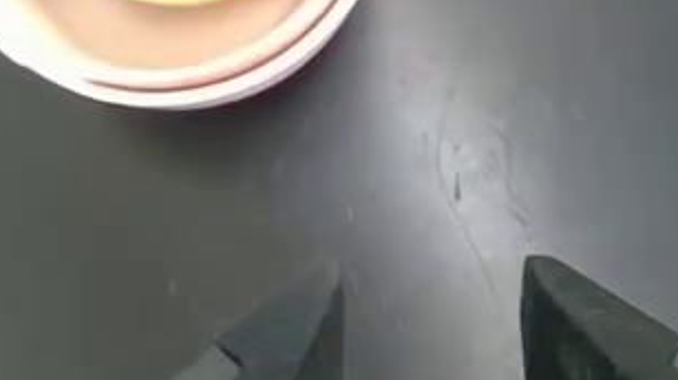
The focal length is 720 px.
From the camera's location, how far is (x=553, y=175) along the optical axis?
386 millimetres

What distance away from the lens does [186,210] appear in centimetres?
38.0

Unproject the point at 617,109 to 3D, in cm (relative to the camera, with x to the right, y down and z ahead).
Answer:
(15.3, -4.4, 39.2)

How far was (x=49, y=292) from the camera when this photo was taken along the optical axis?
0.373 m

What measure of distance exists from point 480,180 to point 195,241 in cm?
15.4

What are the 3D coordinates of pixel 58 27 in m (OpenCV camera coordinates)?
(-0.117, -0.068, 0.298)

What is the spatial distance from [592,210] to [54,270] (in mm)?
286

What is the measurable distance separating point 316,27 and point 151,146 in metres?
0.134

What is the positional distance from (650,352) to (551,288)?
0.020 metres

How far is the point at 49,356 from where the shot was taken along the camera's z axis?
0.369 meters

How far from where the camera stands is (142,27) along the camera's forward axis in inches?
12.44

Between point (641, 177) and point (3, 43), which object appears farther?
point (641, 177)

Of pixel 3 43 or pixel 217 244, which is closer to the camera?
pixel 3 43

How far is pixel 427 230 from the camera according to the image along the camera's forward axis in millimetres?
380

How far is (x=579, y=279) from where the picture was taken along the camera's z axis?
97 millimetres

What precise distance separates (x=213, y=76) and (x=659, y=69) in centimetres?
25.6

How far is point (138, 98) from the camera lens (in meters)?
0.286

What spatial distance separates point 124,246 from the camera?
1.237 feet

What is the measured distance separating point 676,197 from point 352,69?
0.616ft

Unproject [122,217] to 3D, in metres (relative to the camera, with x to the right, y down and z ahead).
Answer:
(-0.114, 0.014, 0.379)

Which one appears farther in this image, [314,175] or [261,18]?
[314,175]
